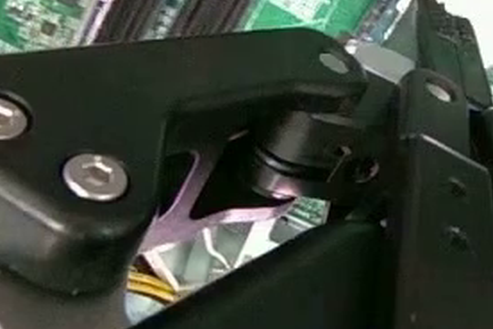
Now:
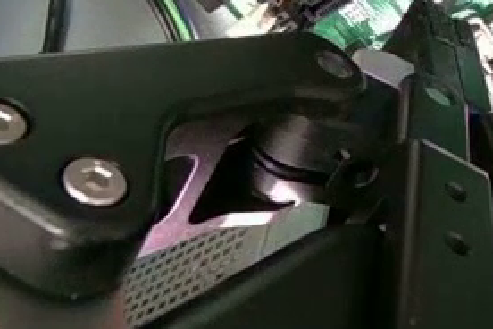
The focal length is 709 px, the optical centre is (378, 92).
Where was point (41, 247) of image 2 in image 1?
on the gripper
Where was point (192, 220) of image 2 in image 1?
on the gripper
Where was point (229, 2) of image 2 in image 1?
hidden
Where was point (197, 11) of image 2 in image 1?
hidden
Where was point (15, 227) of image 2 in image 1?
on the gripper
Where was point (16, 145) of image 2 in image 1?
on the gripper
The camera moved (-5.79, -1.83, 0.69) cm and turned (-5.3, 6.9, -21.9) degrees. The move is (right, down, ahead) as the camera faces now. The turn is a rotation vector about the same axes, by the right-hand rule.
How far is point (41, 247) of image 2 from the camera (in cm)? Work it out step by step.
Same point in image 1: it moves with the camera, so can't triangulate
Estimated depth ≈ 6.7 cm
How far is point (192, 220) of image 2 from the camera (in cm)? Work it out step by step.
Same point in image 1: it moves with the camera, so can't triangulate
Estimated depth ≈ 10.2 cm
